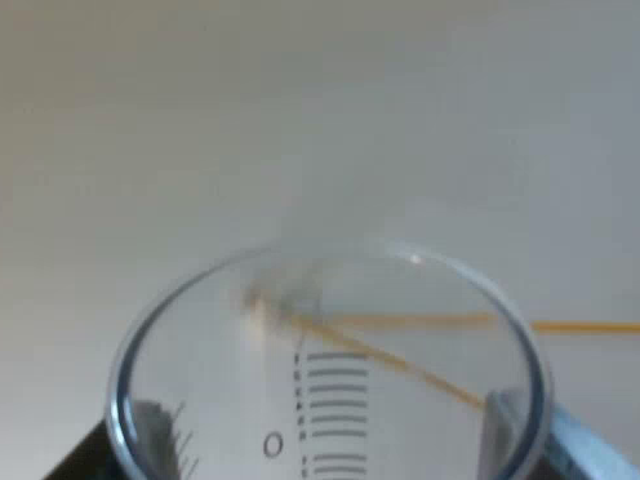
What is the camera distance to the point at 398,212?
2.935 ft

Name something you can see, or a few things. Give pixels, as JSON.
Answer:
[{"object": "clear measuring glass", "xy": [328, 374]}]

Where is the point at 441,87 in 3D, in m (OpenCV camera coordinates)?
(0.130, -0.163, 0.847)

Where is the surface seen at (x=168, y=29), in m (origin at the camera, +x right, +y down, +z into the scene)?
(-0.148, -0.206, 0.779)

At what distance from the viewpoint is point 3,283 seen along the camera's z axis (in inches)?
32.71

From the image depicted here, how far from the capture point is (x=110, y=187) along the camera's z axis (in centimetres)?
83.0

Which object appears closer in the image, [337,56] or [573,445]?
[573,445]

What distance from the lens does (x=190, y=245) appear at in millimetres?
857

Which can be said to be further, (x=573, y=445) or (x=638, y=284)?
(x=638, y=284)

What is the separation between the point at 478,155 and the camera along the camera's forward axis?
2.888 feet

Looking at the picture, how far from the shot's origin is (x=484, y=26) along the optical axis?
0.819 m

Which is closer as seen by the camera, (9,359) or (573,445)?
(573,445)

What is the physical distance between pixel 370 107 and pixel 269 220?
0.540 ft

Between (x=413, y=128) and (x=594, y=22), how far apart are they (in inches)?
8.28

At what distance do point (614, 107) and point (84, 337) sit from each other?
0.626 meters

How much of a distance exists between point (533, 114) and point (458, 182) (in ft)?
0.351

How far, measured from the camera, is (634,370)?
34.77 inches

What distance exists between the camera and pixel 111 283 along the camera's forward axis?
0.847 metres
